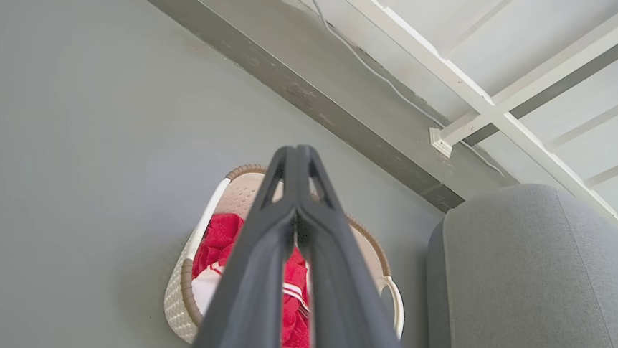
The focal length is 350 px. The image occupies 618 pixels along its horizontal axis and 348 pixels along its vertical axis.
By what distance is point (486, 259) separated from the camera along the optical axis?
63.1 centimetres

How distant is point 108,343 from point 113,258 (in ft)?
0.33

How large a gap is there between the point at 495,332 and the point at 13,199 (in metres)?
0.68

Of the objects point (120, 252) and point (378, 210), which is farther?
point (378, 210)

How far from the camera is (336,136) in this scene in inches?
33.94

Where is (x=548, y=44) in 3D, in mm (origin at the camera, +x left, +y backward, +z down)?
(-671, -983, -364)

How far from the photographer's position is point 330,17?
100.8cm

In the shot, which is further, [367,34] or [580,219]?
[367,34]

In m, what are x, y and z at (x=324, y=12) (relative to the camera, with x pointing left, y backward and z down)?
(-0.045, -0.997, -0.477)

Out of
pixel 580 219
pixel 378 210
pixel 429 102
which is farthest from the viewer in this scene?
pixel 429 102

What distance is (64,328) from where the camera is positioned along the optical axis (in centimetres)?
38.6

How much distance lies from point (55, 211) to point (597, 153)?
4.301 ft

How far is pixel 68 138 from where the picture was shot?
0.47m

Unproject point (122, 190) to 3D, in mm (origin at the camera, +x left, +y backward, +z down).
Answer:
(271, -491, 25)

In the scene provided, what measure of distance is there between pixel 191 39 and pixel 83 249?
1.579 feet

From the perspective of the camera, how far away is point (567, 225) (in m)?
0.59

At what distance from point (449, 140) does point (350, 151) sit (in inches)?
12.28

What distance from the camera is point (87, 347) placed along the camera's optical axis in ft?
1.29

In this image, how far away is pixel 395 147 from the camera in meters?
0.87

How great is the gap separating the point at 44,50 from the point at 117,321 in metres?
0.43

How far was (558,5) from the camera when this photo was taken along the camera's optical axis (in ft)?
2.97

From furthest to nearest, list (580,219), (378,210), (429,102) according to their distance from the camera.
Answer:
(429,102) > (378,210) > (580,219)

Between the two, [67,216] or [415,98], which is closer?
[67,216]
